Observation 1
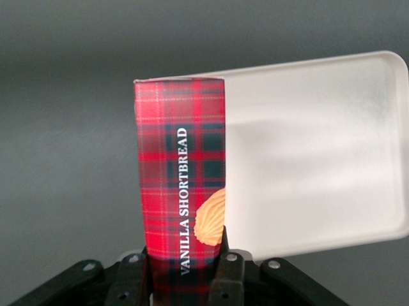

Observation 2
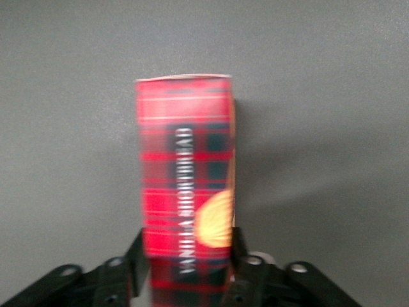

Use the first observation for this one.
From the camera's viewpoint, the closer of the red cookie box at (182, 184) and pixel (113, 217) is the red cookie box at (182, 184).
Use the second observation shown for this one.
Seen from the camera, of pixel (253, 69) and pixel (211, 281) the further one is pixel (253, 69).
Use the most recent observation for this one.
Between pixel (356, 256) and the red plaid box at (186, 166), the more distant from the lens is pixel (356, 256).
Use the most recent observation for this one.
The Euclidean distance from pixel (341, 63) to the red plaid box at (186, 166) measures 16.2 centimeters.
